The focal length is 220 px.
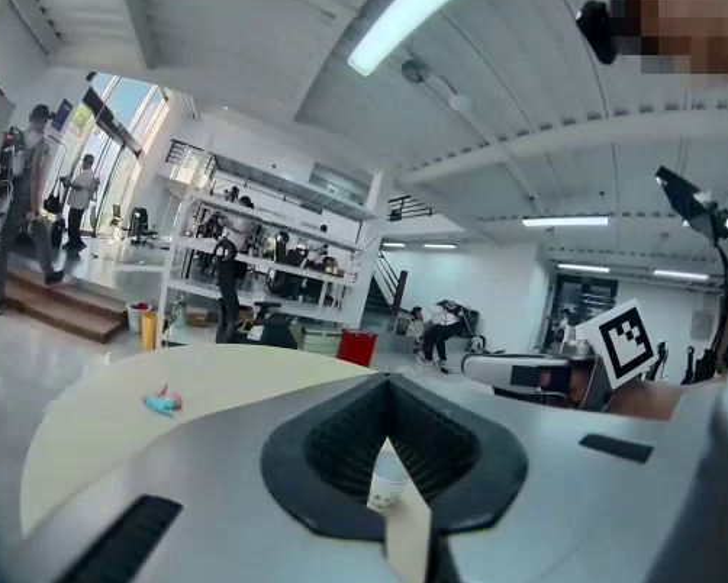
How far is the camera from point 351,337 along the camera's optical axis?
2298 millimetres

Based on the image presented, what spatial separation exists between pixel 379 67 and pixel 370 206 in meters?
1.740

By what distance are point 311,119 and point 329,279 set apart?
2021 mm

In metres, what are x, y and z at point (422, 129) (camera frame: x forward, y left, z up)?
(2.032, -0.644, 1.835)

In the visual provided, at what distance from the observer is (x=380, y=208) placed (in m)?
2.872

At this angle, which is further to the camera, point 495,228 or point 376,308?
point 376,308

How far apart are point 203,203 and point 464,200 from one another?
387.2 cm

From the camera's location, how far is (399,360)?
3.459 metres

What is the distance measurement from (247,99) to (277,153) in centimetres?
570.4

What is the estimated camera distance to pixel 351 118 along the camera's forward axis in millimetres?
2149

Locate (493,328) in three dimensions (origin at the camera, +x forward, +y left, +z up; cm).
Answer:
(454.6, -297.5, -90.8)

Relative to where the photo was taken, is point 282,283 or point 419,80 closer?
point 419,80

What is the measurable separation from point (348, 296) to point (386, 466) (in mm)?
2404

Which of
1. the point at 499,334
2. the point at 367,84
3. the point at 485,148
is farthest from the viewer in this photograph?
the point at 499,334

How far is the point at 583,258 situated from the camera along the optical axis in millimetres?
3510

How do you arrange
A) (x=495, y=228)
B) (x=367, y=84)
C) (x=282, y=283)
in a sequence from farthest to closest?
(x=495, y=228), (x=282, y=283), (x=367, y=84)

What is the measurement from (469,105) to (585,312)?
6003 mm

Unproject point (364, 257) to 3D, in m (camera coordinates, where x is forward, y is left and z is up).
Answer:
(2.662, -0.007, 0.420)

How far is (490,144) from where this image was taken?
1843mm

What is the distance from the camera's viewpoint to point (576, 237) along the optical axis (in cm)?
306.6

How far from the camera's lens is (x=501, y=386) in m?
0.167

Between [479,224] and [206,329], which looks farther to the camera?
[479,224]

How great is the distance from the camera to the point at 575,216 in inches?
77.02
